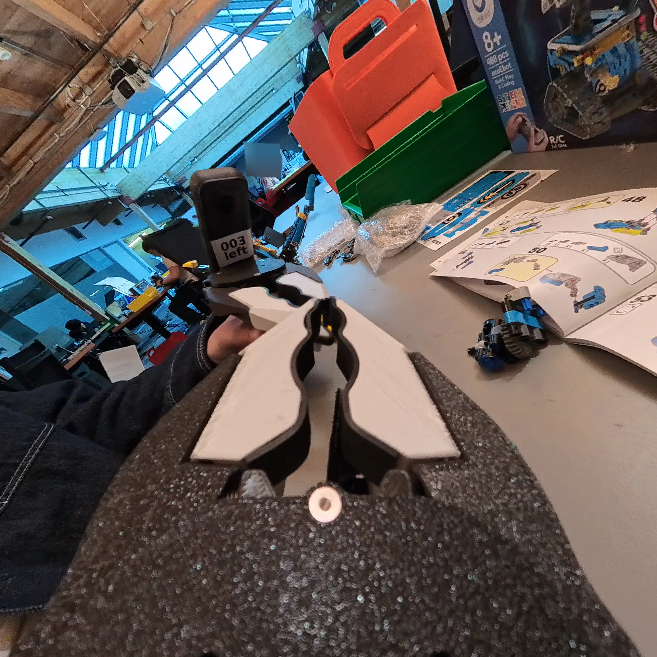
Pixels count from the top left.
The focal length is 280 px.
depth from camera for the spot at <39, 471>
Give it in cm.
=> 27.7cm.
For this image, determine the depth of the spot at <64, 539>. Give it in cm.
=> 25.0cm.
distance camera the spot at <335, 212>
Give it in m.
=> 0.904m.
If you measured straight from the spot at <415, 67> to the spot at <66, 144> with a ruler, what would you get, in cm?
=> 542.6cm.
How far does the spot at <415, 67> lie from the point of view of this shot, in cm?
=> 57.6cm.
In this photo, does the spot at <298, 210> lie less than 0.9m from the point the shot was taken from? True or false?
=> False.
